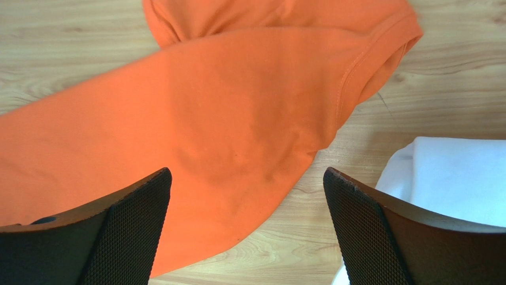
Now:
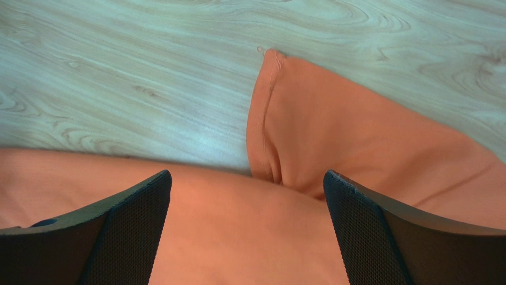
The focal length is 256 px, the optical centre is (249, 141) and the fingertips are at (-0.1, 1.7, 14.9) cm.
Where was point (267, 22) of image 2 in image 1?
out of view
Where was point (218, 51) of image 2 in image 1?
out of view
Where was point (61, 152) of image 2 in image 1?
[30, 107]
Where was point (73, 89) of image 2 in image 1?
[23, 52]
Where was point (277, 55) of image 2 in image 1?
out of view
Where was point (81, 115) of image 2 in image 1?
[34, 70]
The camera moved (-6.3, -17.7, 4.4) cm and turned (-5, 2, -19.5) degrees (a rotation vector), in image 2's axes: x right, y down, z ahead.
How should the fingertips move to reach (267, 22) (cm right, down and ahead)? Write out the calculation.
Same point in image 1: out of view, so can't triangulate
Estimated depth ~ 20.9 cm
Right of the camera = (x - centre x) * depth / focal length = (267 - 249) * 20.9 / 256 = 1.5 cm
Down from the camera = (y - centre y) * depth / focal length = (22 - 141) * 20.9 / 256 = -9.7 cm
Offset = (right, down, depth) - fingertips = (1.5, -9.7, 20.9) - (-0.1, 1.7, 14.9) = (1.6, -11.4, 6.0) cm
Is that point where the fingertips would close? no
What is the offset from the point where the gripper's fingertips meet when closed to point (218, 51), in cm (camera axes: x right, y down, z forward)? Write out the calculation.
Same point in image 1: out of view, so can't triangulate
Estimated depth ~ 21.9 cm
Right of the camera = (x - centre x) * depth / focal length = (218 - 249) * 21.9 / 256 = -2.7 cm
Down from the camera = (y - centre y) * depth / focal length = (51 - 141) * 21.9 / 256 = -7.7 cm
Offset = (right, down, depth) - fingertips = (-2.7, -7.7, 21.9) - (-0.1, 1.7, 14.9) = (-2.6, -9.4, 7.0) cm
Is that point where the fingertips would close? no
